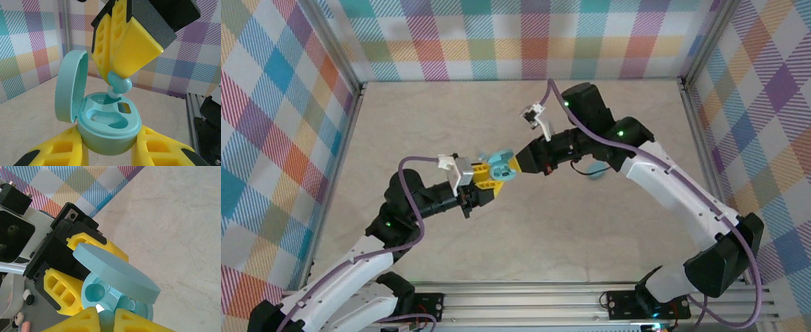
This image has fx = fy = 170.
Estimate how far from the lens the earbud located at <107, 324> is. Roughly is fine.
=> 0.09 m.
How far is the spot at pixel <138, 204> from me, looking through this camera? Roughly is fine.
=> 0.56 m.
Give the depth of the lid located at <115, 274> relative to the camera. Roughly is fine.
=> 0.08 m.
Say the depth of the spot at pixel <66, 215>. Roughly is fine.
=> 0.18 m.
